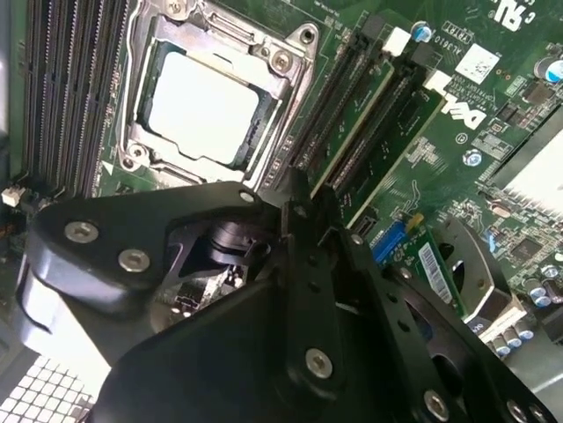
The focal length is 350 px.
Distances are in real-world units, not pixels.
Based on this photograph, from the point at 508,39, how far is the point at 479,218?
0.085 metres

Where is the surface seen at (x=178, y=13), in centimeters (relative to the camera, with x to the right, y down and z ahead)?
(-4.0, -7.7, 13.7)

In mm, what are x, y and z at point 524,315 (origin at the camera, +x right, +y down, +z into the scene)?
(146, 64, 206)

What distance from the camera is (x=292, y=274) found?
0.283 ft

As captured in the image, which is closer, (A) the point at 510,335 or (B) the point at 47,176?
(B) the point at 47,176

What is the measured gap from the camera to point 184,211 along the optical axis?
0.096m

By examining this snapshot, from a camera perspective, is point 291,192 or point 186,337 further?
point 291,192

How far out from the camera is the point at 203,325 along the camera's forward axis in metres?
0.071

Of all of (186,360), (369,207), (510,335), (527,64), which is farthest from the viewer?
(510,335)

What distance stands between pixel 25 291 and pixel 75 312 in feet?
0.056

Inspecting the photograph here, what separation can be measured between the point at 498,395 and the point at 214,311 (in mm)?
69

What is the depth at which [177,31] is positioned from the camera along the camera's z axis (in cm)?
13.9

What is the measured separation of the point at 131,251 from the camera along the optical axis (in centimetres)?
7.5

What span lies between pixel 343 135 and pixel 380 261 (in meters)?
0.074

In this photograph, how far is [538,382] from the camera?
0.678 feet

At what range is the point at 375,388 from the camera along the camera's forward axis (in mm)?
72

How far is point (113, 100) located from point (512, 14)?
17.2 cm

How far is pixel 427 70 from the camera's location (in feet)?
0.421

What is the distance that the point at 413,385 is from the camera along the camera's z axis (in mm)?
67

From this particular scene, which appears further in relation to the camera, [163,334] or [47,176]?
[47,176]

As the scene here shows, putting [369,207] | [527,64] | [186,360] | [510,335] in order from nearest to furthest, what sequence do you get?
[186,360]
[527,64]
[369,207]
[510,335]

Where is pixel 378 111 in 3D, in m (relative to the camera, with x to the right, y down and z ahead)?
(0.043, -0.042, 0.151)

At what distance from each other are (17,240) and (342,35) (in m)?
0.231
